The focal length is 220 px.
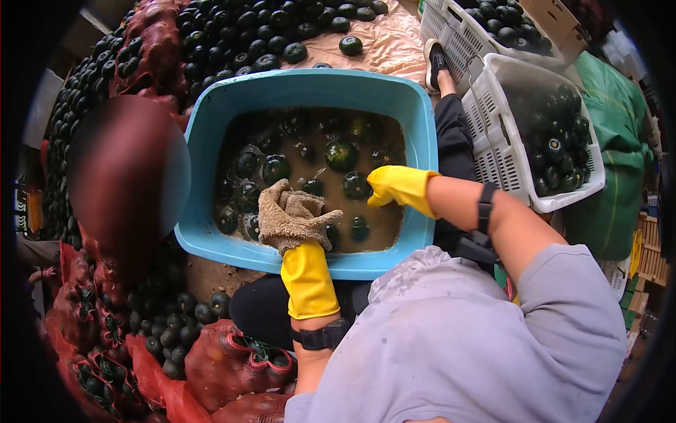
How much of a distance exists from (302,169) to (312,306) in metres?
0.361

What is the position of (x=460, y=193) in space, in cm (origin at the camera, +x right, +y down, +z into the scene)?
(17.7, -2.1, 29.9)

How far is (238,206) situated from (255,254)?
0.162 meters

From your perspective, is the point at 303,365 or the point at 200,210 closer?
the point at 303,365

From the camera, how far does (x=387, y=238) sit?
552 millimetres

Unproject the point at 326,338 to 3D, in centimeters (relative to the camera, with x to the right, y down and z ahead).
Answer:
(-2.9, 20.8, 30.0)

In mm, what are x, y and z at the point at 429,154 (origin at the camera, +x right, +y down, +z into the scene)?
(175, -110, 414)

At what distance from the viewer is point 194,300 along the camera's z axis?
2.209ft

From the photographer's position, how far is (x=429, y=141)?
416 mm

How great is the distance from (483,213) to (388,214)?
29.1cm

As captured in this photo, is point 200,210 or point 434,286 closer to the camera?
point 434,286

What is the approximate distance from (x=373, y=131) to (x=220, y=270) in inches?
29.07

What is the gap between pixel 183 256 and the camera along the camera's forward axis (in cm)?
70.2

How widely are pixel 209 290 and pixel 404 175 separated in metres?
0.827

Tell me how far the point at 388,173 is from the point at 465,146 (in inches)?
10.73

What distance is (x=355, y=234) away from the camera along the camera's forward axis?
0.546 meters

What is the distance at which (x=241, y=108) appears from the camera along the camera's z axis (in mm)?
534

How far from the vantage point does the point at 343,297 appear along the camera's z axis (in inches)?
16.31

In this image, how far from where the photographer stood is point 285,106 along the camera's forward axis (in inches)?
21.55

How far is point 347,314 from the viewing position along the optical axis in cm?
36.9
